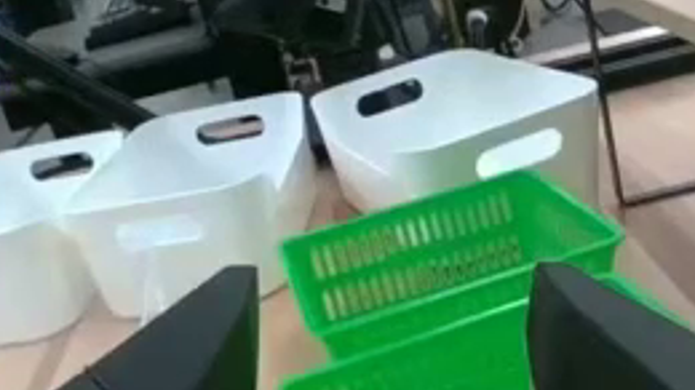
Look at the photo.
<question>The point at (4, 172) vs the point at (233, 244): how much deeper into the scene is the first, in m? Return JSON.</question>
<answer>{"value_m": 0.201}</answer>
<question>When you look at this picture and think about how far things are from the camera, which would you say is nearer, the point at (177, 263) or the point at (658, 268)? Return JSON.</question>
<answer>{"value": "point at (658, 268)"}</answer>
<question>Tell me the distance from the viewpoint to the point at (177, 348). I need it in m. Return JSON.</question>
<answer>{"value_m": 0.081}</answer>
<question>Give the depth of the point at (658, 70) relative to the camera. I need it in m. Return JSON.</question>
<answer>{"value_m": 0.809}</answer>
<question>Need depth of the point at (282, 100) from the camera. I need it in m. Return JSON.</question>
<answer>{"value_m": 0.732}</answer>
